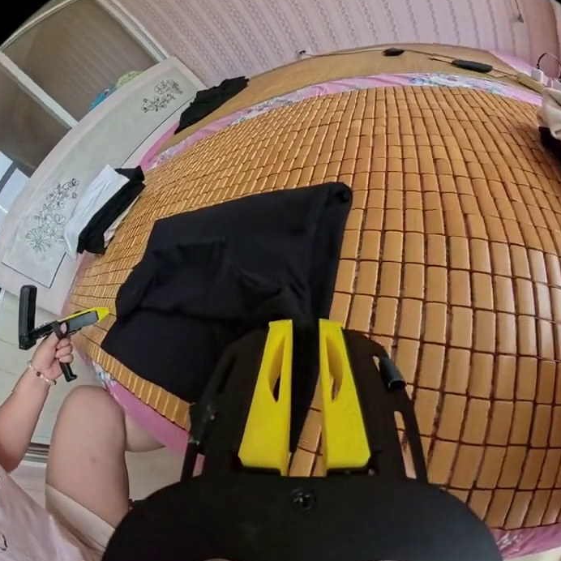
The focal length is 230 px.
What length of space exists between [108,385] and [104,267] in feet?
1.552

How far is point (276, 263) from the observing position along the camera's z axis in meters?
0.288

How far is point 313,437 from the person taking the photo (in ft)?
0.622

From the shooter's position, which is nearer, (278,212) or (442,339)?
(442,339)

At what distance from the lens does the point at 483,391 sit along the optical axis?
13.7 cm

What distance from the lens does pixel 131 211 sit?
0.853m

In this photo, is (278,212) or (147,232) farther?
(147,232)

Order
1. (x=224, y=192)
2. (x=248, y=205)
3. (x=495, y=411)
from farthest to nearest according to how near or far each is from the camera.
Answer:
(x=224, y=192)
(x=248, y=205)
(x=495, y=411)

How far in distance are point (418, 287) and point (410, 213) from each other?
10.8 cm

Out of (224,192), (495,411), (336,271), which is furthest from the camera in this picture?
(224,192)

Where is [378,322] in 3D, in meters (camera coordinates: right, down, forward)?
(0.101, 0.041, 0.217)

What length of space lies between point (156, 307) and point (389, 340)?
0.372 metres

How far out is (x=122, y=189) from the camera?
76.8 centimetres

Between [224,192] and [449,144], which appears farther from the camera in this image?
[224,192]

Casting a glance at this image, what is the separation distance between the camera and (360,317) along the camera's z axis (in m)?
0.229

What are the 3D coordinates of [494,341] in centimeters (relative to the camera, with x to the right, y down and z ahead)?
(20.5, 4.9, 15.2)

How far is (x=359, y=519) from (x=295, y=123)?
70.3 cm

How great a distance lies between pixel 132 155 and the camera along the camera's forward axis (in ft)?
4.180

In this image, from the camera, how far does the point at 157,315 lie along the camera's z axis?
14.82 inches

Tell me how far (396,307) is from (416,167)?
0.244m

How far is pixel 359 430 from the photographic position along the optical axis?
5.7 centimetres

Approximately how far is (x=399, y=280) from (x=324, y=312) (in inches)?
3.57

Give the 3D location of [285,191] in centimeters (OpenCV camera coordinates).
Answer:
(0.6, -13.5, 33.7)
